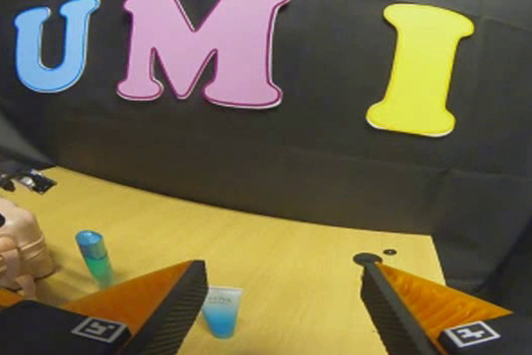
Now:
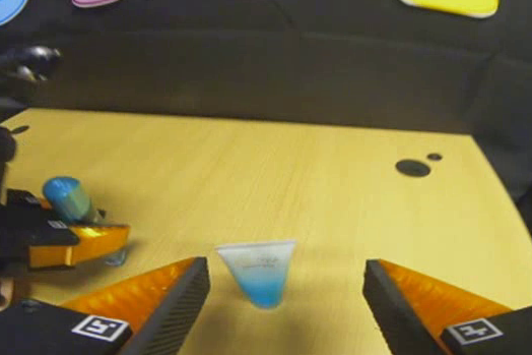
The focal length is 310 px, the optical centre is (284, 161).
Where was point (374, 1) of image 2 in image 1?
[348, 123]
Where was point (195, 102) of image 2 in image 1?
[202, 192]
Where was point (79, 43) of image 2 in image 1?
[115, 127]
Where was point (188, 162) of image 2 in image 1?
[188, 238]
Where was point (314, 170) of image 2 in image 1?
[282, 256]
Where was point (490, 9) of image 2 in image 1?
[447, 129]
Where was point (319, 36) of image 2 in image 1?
[303, 151]
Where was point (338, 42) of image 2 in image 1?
[318, 157]
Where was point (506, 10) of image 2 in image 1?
[462, 128]
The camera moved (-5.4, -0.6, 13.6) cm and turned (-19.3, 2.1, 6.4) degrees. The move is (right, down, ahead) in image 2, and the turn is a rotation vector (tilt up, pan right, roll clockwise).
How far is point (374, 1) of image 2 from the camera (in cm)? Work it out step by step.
Match in image 1: (348, 123)
Lens distortion: too large to triangulate
Estimated depth ≈ 39.3 cm
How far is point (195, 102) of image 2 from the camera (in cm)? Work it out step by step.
Match in image 1: (202, 192)
Lens distortion: too large to triangulate
Estimated depth ≈ 57.9 cm
